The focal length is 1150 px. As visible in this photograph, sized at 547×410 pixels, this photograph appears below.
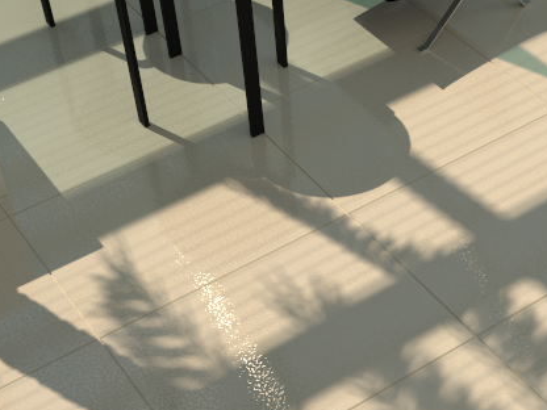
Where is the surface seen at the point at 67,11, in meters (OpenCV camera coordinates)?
(-1.02, -0.96, 5.92)

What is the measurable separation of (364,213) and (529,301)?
0.80m

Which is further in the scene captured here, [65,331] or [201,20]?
[201,20]

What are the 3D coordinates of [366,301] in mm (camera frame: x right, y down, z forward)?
(353, 368, 4329)

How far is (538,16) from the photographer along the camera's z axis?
5.63 m

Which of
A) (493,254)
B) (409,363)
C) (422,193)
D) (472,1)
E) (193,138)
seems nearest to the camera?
(409,363)

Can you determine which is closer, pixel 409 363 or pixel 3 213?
pixel 409 363

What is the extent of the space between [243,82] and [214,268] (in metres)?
1.20

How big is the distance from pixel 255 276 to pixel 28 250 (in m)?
0.94

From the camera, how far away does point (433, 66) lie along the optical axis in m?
5.39

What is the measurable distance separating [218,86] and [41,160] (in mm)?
889

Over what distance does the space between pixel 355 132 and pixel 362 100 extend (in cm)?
23

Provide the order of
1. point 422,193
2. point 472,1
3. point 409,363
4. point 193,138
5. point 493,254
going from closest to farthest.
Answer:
point 409,363, point 493,254, point 422,193, point 193,138, point 472,1

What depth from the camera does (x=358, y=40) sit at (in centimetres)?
558

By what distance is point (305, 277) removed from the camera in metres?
4.44

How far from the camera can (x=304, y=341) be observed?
13.8 ft

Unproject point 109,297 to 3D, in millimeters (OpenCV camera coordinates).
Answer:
(-626, 360, 4442)

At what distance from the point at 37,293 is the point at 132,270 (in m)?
0.37

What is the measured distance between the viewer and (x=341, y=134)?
16.6 ft

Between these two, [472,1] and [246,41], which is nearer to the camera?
[246,41]

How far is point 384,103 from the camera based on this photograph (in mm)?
5214

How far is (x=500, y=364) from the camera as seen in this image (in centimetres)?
405

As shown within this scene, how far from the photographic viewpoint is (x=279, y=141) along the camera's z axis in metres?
5.06
